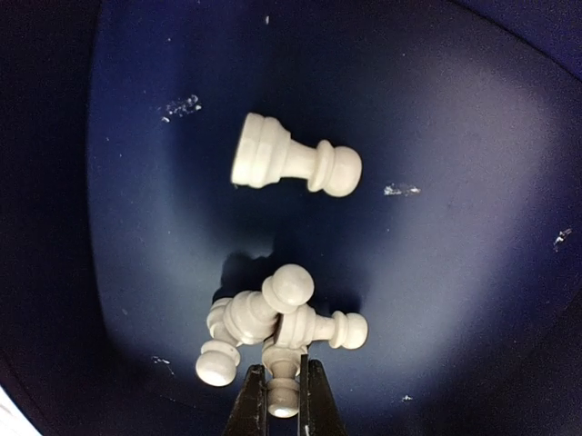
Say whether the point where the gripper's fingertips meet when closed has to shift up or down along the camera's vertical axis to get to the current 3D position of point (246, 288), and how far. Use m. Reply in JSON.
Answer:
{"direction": "up", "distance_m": 0.030}

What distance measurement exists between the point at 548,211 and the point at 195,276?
0.375ft

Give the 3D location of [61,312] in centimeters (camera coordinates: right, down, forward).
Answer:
(-7.2, 3.0, 8.0)

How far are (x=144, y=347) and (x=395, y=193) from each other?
0.377ft

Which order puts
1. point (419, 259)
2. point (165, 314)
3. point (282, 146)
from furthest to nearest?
1. point (165, 314)
2. point (419, 259)
3. point (282, 146)

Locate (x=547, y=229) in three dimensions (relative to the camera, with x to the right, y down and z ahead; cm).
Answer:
(8.4, 0.4, 7.5)

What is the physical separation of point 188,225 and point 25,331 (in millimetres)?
58

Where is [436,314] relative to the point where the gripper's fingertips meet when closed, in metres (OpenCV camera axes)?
(0.052, -0.020, 0.000)

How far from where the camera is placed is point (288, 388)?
0.085m

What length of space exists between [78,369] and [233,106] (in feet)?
0.361

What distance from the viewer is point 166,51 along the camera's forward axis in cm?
6.6

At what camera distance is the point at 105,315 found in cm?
11.1

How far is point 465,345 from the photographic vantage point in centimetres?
9.9

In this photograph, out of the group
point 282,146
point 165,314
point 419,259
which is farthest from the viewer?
point 165,314

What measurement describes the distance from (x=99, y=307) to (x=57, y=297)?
32 millimetres

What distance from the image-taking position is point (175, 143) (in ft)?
0.251

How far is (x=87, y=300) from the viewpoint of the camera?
9.7cm

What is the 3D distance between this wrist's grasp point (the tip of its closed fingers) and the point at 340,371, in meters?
0.029

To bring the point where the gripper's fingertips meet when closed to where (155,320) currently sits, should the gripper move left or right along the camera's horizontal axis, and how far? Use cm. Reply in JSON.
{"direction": "left", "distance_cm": 4.8}

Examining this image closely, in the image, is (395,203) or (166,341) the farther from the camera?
(166,341)

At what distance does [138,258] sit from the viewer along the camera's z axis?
95 mm

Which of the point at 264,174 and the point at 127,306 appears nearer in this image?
the point at 264,174

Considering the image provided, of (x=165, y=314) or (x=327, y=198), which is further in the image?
(x=165, y=314)

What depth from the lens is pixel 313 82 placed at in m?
0.067

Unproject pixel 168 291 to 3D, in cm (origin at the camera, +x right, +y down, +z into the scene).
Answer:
(-3.9, 2.5, 10.0)

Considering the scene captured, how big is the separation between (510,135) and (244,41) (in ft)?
0.234

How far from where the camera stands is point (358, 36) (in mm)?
61
